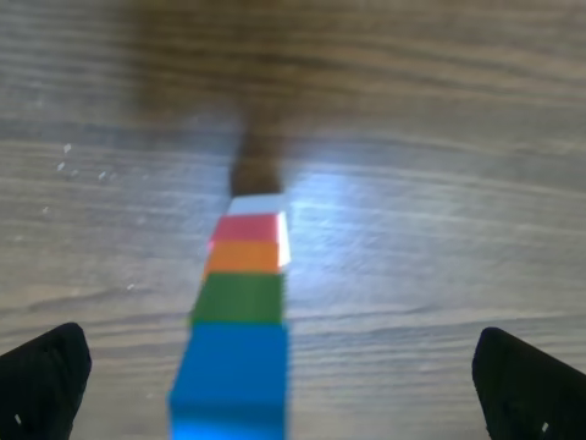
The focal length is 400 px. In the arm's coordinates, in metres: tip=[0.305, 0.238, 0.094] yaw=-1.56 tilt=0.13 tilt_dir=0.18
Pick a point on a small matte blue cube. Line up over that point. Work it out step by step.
Small matte blue cube: at (228, 392)
Going straight down, the gripper lands at: (284, 290)
Offset right in the picture: about -0.012 m
Offset up in the picture: about -0.011 m
Picture right, in the arm's axes = (cos(yaw), sin(yaw)) = (cos(-1.56), sin(-1.56)) = (0.011, -1.000)
Picture up, in the arm's axes = (-sin(yaw), cos(yaw)) = (1.000, 0.011)
Move = offset right * picture right + offset up * picture up = -0.012 * (0.011, -1.000) + (-0.011) * (1.000, 0.011) = (-0.011, 0.012) m
Target = tip + move = (0.305, 0.238) + (-0.011, 0.012) = (0.294, 0.250) m
Distance to move = sqrt((-0.011)^2 + 0.012^2) = 0.016 m
Lined up before moving (within 0.02 m)? 0.016 < 0.02, so yes
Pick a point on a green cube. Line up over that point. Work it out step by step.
Green cube: at (239, 298)
Going straight down, the gripper lands at: (284, 290)
Offset right in the picture: about -0.014 m
Offset up in the picture: about -0.003 m
Picture right, in the arm's axes = (cos(yaw), sin(yaw)) = (cos(-1.56), sin(-1.56)) = (0.011, -1.000)
Picture up, in the arm's axes = (-sin(yaw), cos(yaw)) = (1.000, 0.011)
Move = offset right * picture right + offset up * picture up = -0.014 * (0.011, -1.000) + (-0.003) * (1.000, 0.011) = (-0.003, 0.014) m
Target = tip + move = (0.305, 0.238) + (-0.003, 0.014) = (0.302, 0.252) m
Distance to move = sqrt((-0.003)^2 + 0.014^2) = 0.014 m
Lined up before moving (within 0.02 m)? 0.014 < 0.02, so yes
